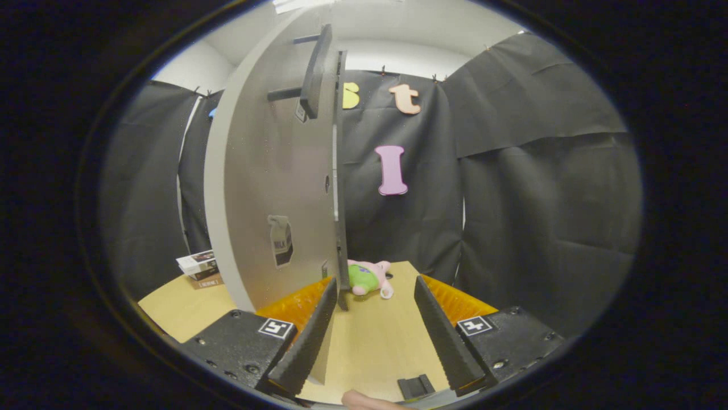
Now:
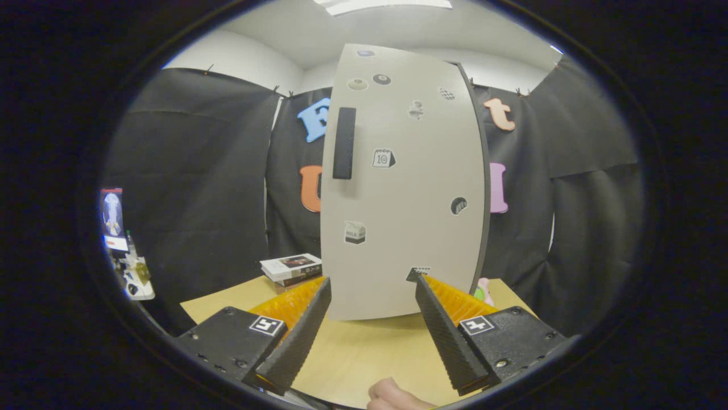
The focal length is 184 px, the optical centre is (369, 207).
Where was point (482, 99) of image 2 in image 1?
[387, 86]
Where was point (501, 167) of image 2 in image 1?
[399, 150]
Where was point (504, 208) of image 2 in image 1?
[403, 190]
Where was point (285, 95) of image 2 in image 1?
[203, 95]
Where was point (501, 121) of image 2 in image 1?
[405, 105]
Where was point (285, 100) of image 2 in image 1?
[203, 99]
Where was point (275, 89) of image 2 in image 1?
[196, 89]
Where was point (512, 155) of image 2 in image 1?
[413, 138]
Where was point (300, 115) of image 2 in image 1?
[211, 113]
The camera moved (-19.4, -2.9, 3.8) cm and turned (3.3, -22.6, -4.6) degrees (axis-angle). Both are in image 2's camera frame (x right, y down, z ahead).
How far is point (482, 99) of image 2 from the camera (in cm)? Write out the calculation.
Match in image 1: (387, 86)
Lens distortion: too large to triangulate
Depth by eye ≈ 82.2 cm
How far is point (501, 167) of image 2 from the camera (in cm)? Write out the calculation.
Match in image 1: (399, 150)
Lens distortion: too large to triangulate
Depth by eye ≈ 83.6 cm
